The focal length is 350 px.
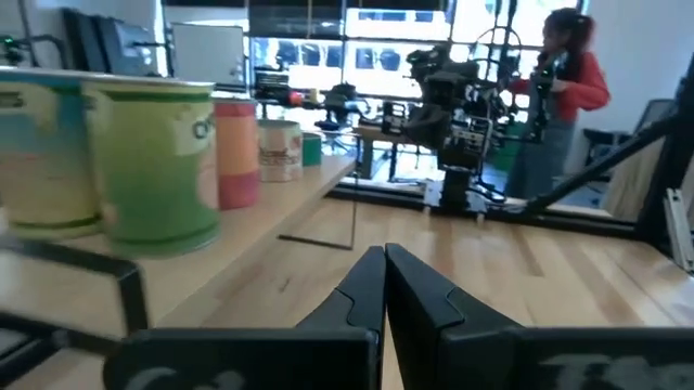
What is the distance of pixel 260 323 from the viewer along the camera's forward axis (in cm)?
38.0

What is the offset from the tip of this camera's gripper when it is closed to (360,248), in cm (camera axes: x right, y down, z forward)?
(0.6, 6.3, 46.2)

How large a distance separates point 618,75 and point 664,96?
458 millimetres

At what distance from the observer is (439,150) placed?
0.546m

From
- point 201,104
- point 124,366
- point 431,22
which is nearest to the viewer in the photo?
point 124,366

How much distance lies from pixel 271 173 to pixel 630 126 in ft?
14.194

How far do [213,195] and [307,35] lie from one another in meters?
4.297

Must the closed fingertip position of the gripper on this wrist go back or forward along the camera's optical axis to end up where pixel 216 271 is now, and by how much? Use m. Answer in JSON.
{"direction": "forward", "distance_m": 0.088}

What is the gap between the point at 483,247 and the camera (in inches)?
23.82

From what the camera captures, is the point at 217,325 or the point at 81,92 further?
the point at 217,325

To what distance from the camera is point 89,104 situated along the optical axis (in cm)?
18.2

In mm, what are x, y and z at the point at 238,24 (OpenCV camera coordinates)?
(-1365, -2114, 4231)

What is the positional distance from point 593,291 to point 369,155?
1627 mm

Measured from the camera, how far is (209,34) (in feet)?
14.074

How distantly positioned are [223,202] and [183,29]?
16.311ft

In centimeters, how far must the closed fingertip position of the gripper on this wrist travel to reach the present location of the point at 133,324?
10.6

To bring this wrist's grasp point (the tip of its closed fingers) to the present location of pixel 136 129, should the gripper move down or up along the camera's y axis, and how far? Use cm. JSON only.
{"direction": "up", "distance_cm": 5.5}

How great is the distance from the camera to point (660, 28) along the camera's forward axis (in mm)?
3280

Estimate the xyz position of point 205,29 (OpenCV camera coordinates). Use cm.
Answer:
(-178.6, -207.8, 428.9)

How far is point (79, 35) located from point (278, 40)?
195.9 centimetres

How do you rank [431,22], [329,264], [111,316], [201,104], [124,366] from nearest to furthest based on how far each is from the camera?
[124,366] < [111,316] < [201,104] < [329,264] < [431,22]

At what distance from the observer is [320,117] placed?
3.801 m

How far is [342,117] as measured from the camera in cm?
368.4

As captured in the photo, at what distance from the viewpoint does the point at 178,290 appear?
0.577 ft

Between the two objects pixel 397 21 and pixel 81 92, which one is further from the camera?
pixel 397 21

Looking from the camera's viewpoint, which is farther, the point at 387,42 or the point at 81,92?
the point at 387,42

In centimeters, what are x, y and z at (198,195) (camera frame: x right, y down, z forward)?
(-9.1, -0.2, 21.0)
